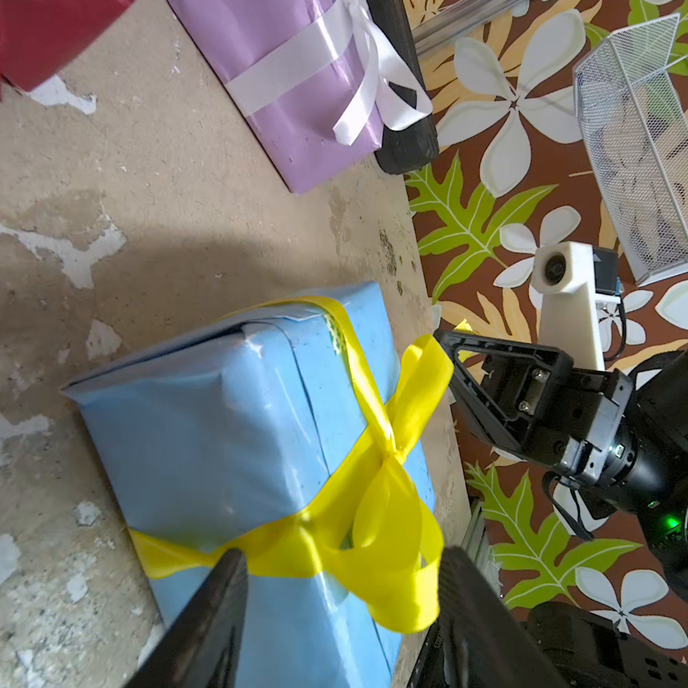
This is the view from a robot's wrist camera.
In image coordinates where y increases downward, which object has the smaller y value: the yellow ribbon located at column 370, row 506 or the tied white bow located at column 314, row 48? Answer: the tied white bow
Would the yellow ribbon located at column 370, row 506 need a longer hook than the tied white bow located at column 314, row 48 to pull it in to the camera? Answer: no
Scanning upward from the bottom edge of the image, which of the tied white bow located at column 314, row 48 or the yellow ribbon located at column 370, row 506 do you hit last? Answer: the tied white bow
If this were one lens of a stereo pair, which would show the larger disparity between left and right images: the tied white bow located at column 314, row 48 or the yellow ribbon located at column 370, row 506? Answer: the yellow ribbon
